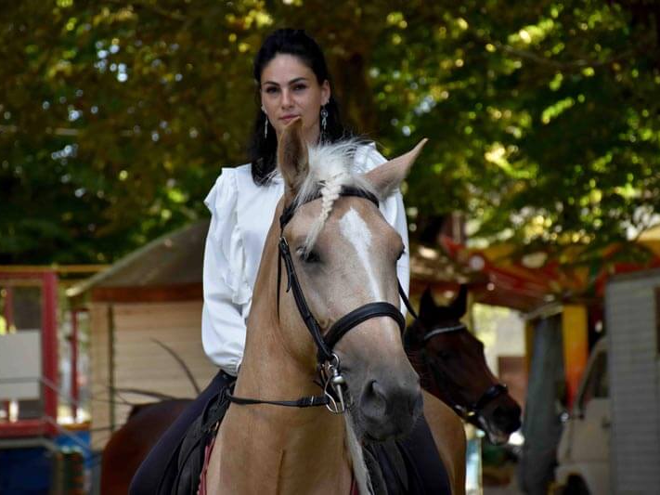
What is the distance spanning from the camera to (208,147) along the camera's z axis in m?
18.2

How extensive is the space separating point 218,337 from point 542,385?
1511 cm

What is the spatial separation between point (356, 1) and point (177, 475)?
10.5 meters

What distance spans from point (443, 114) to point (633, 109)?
3631 mm

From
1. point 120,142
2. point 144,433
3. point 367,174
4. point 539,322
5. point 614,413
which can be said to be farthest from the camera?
point 539,322

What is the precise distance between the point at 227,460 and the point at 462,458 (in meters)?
2.49

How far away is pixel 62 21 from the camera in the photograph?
15.6 meters

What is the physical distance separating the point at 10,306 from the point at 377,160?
19687mm

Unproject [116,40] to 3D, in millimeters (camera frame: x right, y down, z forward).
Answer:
(-2389, -2316, 16250)

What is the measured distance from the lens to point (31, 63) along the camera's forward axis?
58.5ft

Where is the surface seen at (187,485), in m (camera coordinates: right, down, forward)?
(-0.53, 0.88, 5.36)

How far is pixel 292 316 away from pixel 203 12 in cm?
1025

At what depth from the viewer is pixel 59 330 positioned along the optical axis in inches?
1116

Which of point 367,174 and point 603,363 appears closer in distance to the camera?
point 367,174

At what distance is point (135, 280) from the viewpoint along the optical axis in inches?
749

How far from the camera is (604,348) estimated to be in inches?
658

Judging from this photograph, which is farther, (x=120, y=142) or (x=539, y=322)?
(x=539, y=322)

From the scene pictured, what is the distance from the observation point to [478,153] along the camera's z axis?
66.7ft

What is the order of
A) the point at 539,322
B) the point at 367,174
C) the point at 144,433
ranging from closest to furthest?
the point at 367,174 → the point at 144,433 → the point at 539,322

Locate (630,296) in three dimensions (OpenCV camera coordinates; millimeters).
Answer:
(3130, 512, 15154)

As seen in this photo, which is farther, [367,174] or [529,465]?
[529,465]

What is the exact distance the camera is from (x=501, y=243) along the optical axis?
21.8 meters

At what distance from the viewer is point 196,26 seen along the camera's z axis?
15186mm
